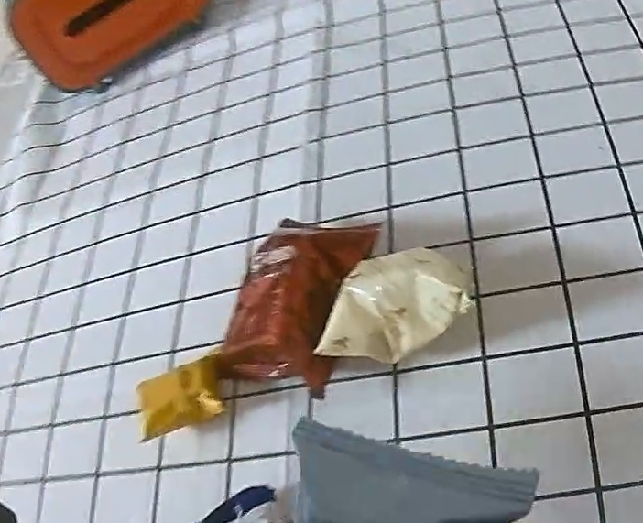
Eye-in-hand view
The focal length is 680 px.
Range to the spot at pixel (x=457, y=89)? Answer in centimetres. 46.5 centimetres
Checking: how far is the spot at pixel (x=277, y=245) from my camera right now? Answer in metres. 0.369 metres
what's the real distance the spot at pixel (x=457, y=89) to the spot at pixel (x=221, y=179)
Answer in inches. 7.1 inches
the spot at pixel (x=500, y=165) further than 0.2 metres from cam yes
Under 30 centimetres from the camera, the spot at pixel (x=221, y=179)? no
